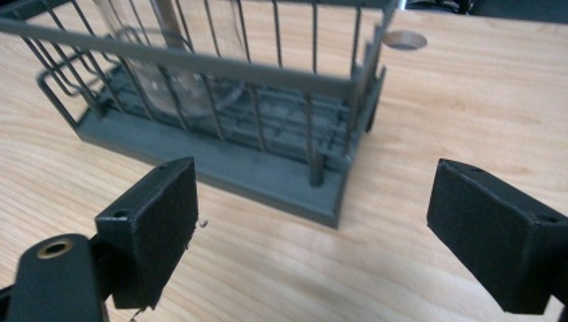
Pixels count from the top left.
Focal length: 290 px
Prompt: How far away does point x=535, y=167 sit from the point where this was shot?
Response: 0.202 meters

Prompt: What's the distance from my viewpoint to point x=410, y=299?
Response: 0.152 meters

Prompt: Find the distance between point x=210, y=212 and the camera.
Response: 0.195 meters

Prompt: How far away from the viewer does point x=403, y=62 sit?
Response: 0.300 meters

